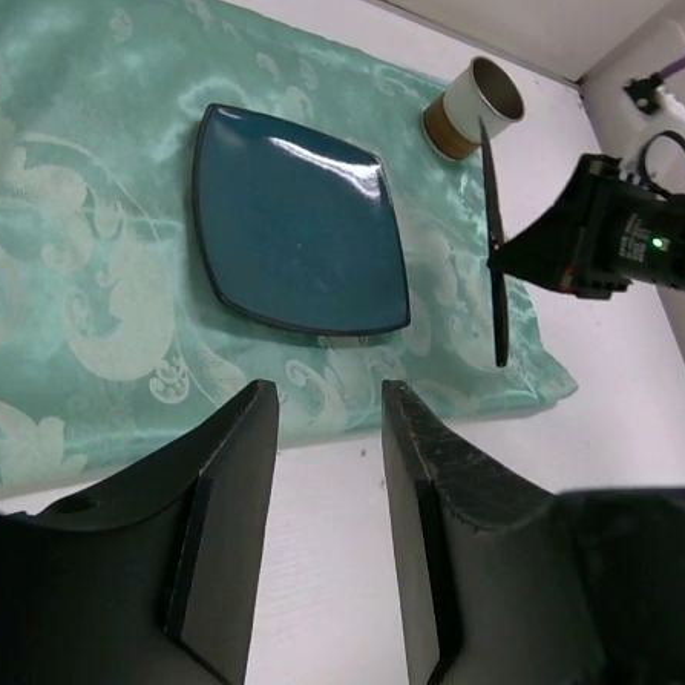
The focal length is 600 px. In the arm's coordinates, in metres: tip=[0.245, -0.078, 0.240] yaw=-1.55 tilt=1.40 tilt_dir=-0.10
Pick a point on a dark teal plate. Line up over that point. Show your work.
Dark teal plate: at (294, 216)
Spot straight below the gripper: (98, 519)
Error right in the picture ≈ 0.103 m
Error up in the picture ≈ 0.230 m
Picture right, in the arm's axes = (cos(yaw), sin(yaw)) = (cos(-1.55), sin(-1.55)) = (0.021, -1.000)
Picture up, in the arm's axes = (-sin(yaw), cos(yaw)) = (1.000, 0.021)
Move = error right × picture right + error up × picture up = 0.103 × (0.021, -1.000) + 0.230 × (1.000, 0.021) = (0.232, -0.098) m
Target = tip + move = (0.245, -0.078) + (0.232, -0.098) = (0.477, -0.176) m
Distance to move = √(0.232² + (-0.098)²) = 0.252 m
Already lined up (within 0.02 m)? 0.252 ≥ 0.02, so no
